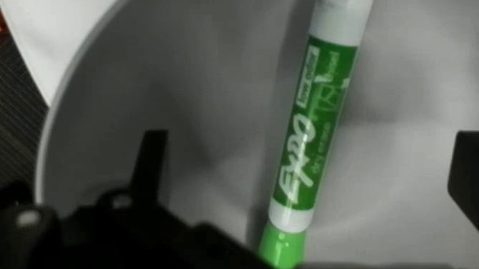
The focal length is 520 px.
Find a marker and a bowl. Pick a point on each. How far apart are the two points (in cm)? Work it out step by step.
Marker: at (315, 125), depth ≈ 17.8 cm
Bowl: at (192, 68), depth ≈ 18.0 cm
Difference across the image ≈ 4.6 cm
Depth difference = 18.0 − 17.8 = 0.2 cm
Straight-line distance = √(difference across the image² + depth difference²) = √(4.6² + 0.2²) = 4.6 cm
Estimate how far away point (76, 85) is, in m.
0.133
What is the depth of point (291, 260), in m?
0.205
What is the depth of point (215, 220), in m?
0.207
